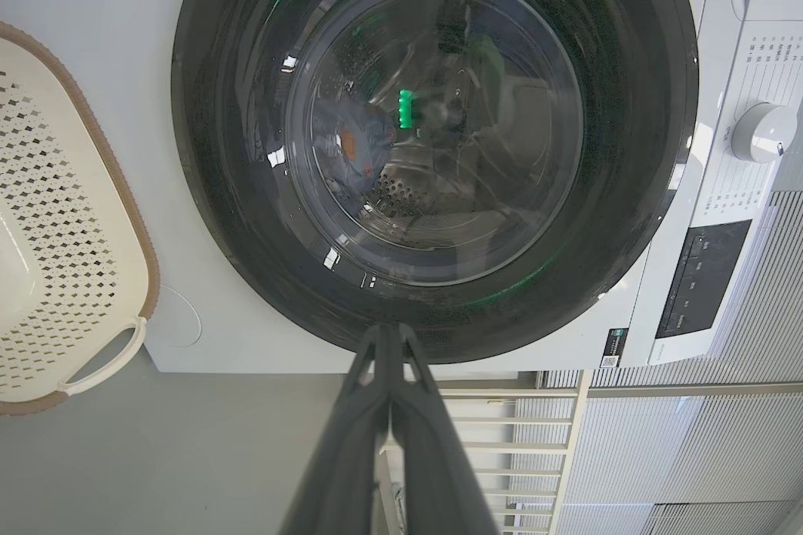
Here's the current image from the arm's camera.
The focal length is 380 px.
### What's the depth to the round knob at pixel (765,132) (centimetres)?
Approx. 30.7 centimetres.

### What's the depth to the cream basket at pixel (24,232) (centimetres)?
Approx. 38.9 centimetres.

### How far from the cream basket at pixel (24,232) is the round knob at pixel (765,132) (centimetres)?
Approx. 72.3 centimetres.

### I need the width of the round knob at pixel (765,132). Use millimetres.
Approx. 51 millimetres.

